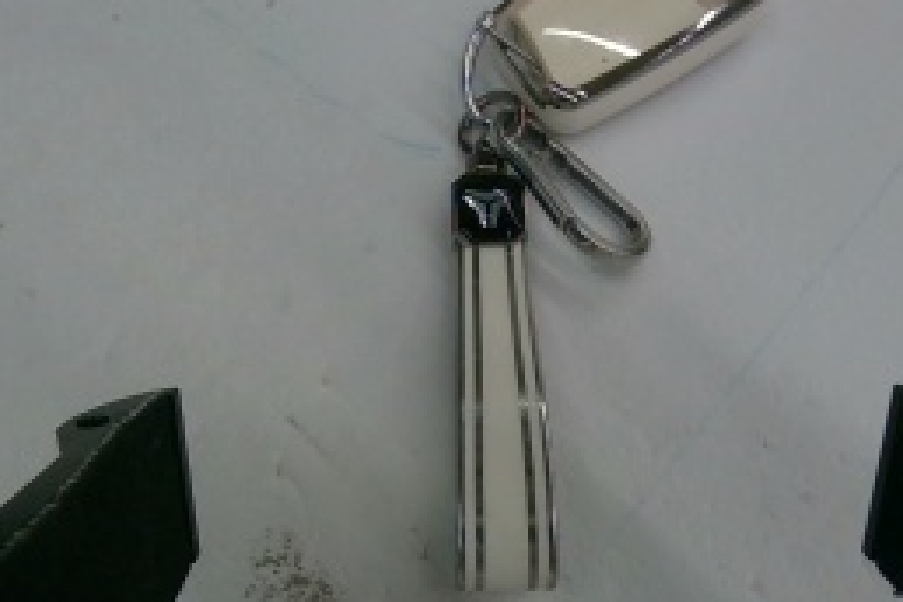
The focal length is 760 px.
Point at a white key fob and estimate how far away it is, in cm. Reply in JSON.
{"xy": [603, 33], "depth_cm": 17.4}
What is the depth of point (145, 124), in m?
0.18
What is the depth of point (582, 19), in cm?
17.5
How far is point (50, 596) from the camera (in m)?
0.07
